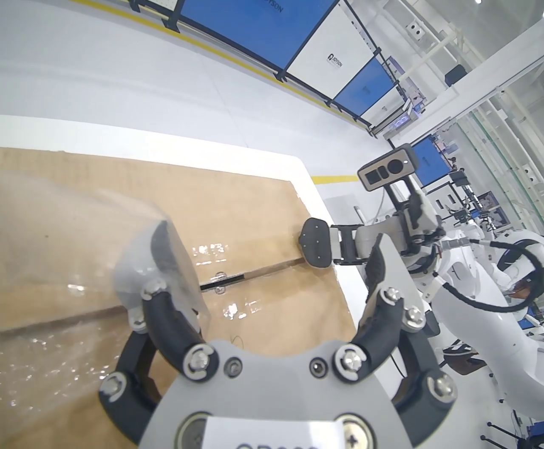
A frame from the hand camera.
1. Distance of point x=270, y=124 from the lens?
1973 millimeters
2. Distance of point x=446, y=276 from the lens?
273 millimeters
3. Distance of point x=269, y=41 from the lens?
2155 millimeters
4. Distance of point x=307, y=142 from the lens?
2328 millimeters
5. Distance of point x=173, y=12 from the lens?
1578 millimeters
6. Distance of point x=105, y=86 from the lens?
1036 millimeters
